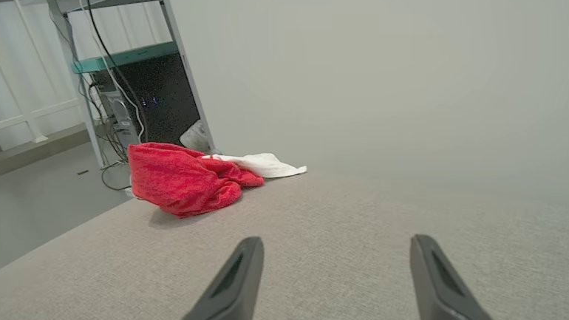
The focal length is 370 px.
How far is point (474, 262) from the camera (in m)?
0.291
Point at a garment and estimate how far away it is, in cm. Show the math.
Position in the image: (192, 184)
Endpoints: (129, 163), (235, 200)
Size in pixels = √((235 - 129)² + (200 - 163)²) = 112 px
Real size ≈ 12.1 cm
Distance from the camera = focal length · real size / size in pixels = 370 · 12.1 / 112 = 40.0 cm
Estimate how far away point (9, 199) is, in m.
1.780
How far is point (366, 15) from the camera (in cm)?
65.7
